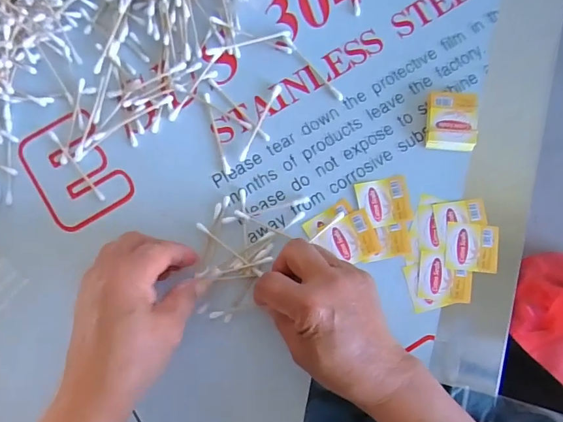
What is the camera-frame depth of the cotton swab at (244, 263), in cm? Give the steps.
Edge pixels: (196, 225), (263, 273)
Physical size across the view ≈ 6.7 cm
Size in pixels = √((263 − 196)² + (273 − 225)²) = 82 px
Focal length ≈ 420 px
Distance = focal length × physical size ÷ size in pixels = 420 × 6.7 ÷ 82 = 34.3 cm
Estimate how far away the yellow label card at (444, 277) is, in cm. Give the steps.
Edge pixels: (436, 251), (436, 300)
Physical size across the view ≈ 4.1 cm
Size in pixels = 300 − 251 = 49 px
Distance = focal length × physical size ÷ size in pixels = 420 × 4.1 ÷ 49 = 35.1 cm
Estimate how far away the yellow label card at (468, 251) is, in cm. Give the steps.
Edge pixels: (445, 248), (498, 248)
Physical size across the view ≈ 4.3 cm
Size in pixels = 498 − 445 = 53 px
Distance = focal length × physical size ÷ size in pixels = 420 × 4.3 ÷ 53 = 34.1 cm
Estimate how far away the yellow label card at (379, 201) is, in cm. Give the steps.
Edge pixels: (357, 206), (409, 196)
Physical size across the view ≈ 4.3 cm
Size in pixels = √((409 − 357)² + (206 − 196)²) = 53 px
Distance = focal length × physical size ÷ size in pixels = 420 × 4.3 ÷ 53 = 34.1 cm
